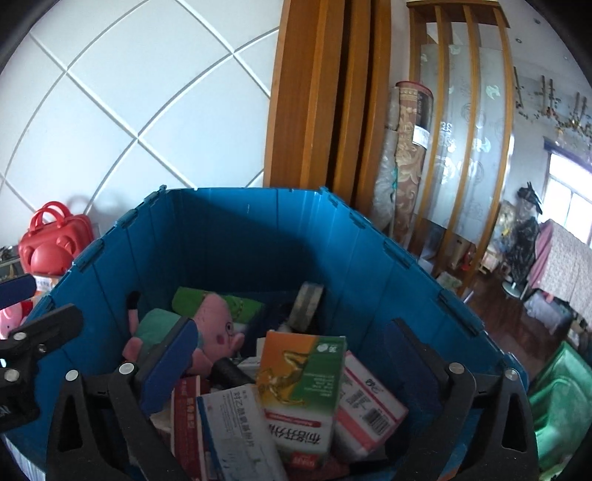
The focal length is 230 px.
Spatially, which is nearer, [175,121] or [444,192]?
[175,121]

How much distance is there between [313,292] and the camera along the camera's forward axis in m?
0.45

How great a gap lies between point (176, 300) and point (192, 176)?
430mm

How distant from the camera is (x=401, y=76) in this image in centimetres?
88.5

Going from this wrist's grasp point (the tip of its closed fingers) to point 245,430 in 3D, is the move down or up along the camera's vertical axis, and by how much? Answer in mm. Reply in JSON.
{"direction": "down", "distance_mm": 130}

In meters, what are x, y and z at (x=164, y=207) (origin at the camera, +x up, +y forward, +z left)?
(0.099, 0.437, 0.278)

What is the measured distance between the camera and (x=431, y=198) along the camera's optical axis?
1.12m

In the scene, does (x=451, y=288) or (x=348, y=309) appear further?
(x=451, y=288)

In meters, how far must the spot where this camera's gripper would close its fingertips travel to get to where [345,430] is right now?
0.15

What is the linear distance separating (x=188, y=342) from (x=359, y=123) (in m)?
0.87

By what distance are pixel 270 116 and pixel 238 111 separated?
0.12 m

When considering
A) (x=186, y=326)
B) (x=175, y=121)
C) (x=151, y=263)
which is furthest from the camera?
(x=175, y=121)

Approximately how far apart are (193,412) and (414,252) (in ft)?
4.65

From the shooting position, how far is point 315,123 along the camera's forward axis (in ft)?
2.12

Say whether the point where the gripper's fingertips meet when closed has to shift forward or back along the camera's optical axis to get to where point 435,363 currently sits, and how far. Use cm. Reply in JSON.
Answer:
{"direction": "back", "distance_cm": 6.3}

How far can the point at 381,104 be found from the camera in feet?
2.40

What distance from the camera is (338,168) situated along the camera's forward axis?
2.597ft

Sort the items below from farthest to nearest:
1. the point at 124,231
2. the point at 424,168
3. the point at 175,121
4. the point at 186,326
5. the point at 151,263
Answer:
the point at 424,168 → the point at 175,121 → the point at 151,263 → the point at 124,231 → the point at 186,326

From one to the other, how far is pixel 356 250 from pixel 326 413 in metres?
0.25

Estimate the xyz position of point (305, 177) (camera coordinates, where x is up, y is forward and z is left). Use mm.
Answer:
(254, 745, -46)

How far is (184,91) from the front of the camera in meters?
0.52

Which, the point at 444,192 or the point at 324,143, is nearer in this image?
the point at 324,143

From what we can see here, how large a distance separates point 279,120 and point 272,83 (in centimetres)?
13.9

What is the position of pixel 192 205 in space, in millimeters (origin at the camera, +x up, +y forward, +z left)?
(112, 500, 236)

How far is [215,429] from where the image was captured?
168mm

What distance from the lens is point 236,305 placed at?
1.556 ft

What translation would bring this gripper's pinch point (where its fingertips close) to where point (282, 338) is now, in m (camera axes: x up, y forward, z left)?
(-0.055, 0.102, 0.011)
